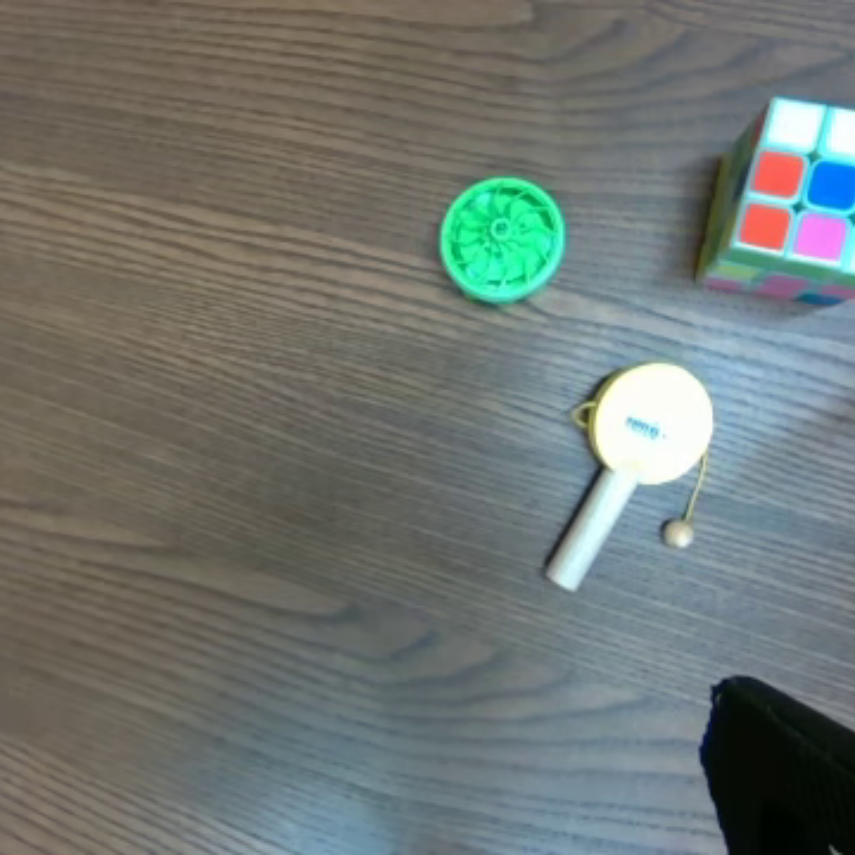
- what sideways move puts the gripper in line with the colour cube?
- Right: 171 mm.
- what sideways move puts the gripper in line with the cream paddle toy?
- Right: 123 mm.
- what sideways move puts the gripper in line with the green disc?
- Right: 70 mm.
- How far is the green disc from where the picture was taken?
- Around 323 mm.
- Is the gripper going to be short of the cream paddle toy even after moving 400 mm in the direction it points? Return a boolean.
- False
